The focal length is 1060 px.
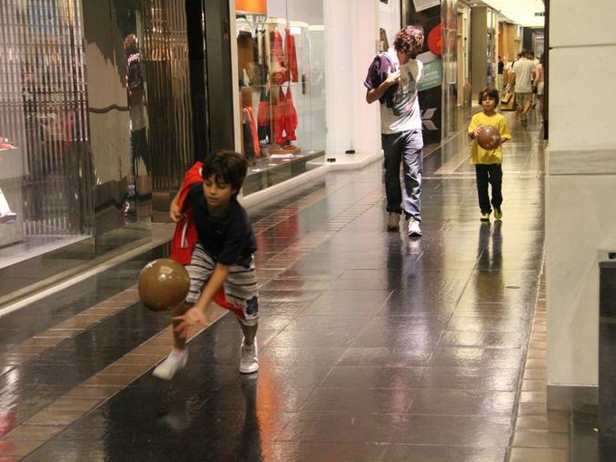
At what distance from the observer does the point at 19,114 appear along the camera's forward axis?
27.0 ft

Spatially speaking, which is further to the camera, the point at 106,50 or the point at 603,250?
the point at 106,50

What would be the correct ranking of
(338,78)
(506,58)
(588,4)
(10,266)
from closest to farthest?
(588,4) → (10,266) → (338,78) → (506,58)

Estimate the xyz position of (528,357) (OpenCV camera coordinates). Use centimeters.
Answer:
(122, 70, 583)

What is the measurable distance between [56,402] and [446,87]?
2130 centimetres

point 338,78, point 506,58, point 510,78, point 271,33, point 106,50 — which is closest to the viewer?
point 106,50

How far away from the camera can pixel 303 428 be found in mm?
4812

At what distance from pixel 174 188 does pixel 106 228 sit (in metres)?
2.95

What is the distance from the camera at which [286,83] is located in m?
15.8

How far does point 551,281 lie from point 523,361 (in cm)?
94

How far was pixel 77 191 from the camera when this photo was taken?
915 cm

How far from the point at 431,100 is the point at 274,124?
28.1 ft

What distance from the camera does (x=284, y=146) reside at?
1550cm

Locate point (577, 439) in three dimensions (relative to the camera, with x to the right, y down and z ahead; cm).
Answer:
(116, 90, 454)

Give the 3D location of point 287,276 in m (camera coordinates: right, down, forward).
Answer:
(-0.17, 0.36, 8.45)

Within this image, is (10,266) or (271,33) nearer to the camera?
(10,266)

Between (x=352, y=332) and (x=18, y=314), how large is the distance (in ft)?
8.14

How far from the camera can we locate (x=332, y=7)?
18.4 m

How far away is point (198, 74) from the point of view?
12.4 meters

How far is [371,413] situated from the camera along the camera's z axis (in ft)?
16.4

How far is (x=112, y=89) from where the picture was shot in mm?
9615

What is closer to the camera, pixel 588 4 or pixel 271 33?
pixel 588 4

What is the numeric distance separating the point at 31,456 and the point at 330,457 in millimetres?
1309
